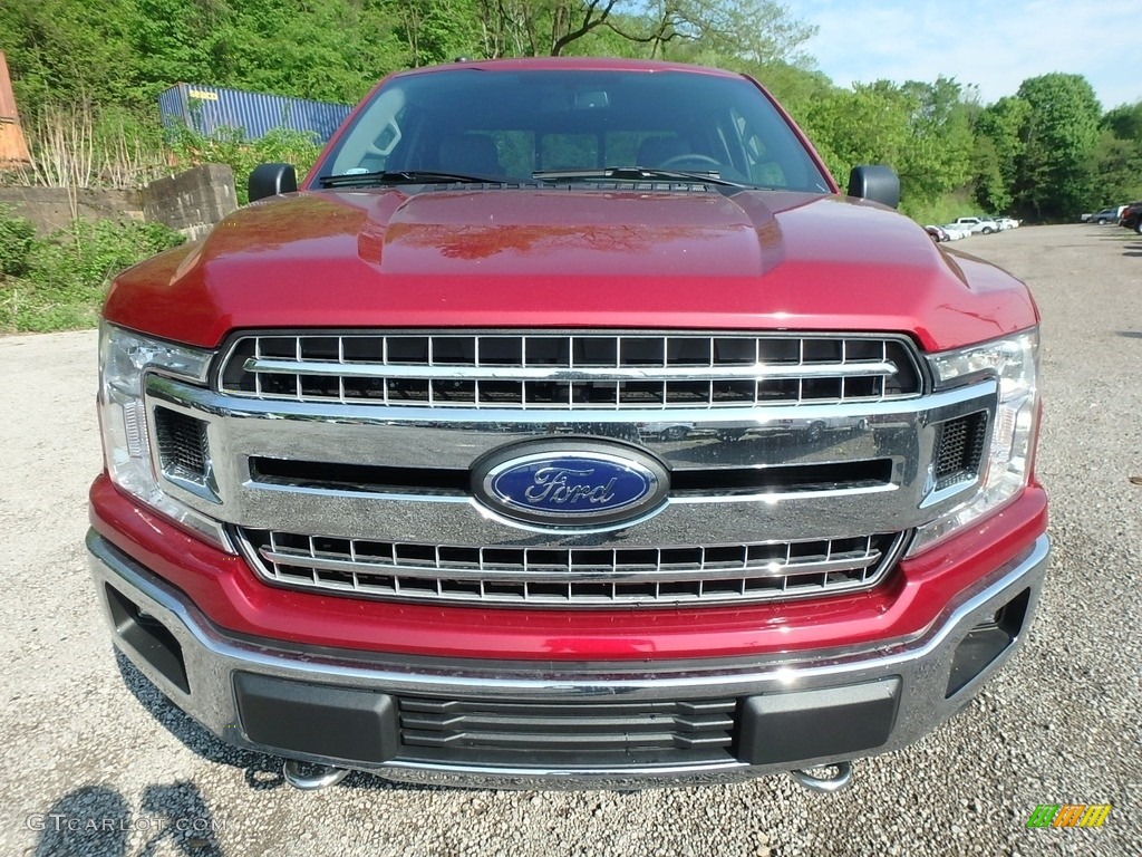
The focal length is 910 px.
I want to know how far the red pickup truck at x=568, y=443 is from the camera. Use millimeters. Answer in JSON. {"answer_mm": 1721}
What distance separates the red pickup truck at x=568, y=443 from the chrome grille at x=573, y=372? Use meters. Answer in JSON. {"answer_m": 0.14}
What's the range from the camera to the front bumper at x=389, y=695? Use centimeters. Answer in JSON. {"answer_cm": 183}
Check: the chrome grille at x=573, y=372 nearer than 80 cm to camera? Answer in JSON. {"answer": false}
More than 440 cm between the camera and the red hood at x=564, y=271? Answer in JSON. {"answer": false}
